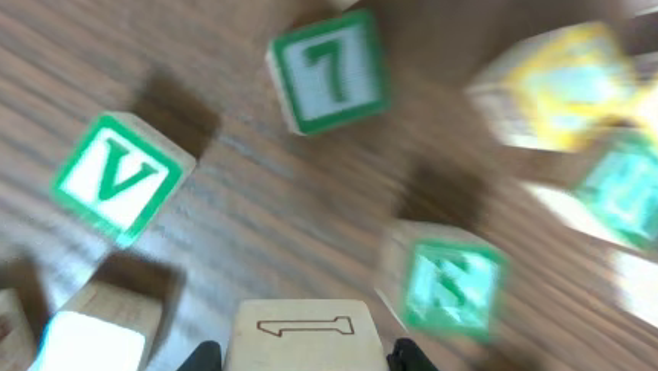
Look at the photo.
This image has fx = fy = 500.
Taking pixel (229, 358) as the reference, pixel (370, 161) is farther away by 10.2 cm.
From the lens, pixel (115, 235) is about 14.6 cm away.
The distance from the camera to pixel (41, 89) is 16.5 cm.
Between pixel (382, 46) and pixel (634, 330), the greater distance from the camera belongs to pixel (634, 330).
